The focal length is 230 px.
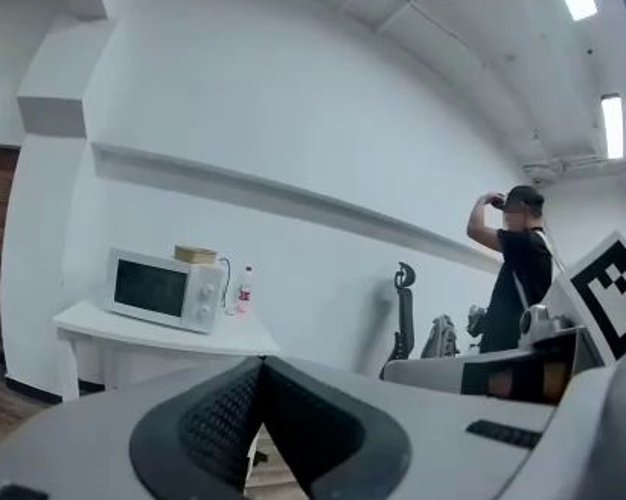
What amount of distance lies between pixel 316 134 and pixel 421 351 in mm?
2085

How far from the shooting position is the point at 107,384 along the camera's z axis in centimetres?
88.0

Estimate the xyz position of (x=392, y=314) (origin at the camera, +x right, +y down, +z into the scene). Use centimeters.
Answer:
(65.5, 52.2, 185.5)

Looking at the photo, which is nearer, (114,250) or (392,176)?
(114,250)

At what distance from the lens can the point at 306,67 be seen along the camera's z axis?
1253 mm

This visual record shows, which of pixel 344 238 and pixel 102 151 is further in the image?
pixel 344 238

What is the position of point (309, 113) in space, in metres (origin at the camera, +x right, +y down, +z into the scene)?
(0.009, -0.820, 1.271)

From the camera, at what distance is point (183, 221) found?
1.107m

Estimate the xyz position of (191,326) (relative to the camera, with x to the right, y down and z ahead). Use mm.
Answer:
(-414, 275, 699)

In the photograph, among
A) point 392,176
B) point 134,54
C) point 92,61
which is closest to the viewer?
point 92,61

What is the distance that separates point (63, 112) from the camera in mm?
545

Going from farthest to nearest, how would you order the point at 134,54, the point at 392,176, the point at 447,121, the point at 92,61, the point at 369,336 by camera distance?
the point at 447,121 → the point at 369,336 → the point at 392,176 → the point at 134,54 → the point at 92,61

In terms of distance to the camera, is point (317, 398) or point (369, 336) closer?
point (317, 398)

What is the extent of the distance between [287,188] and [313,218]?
0.277 meters

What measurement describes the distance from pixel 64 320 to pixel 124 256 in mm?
300

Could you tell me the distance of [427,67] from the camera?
1.846 m

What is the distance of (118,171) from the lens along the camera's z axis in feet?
3.012

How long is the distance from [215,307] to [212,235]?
0.586 meters

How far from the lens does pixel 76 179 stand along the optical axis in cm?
68.5

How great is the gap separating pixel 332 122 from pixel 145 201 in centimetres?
121.4

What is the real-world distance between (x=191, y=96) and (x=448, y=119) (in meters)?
2.228

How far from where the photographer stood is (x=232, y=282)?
49.13 inches

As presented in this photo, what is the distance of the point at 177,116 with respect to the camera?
925 millimetres
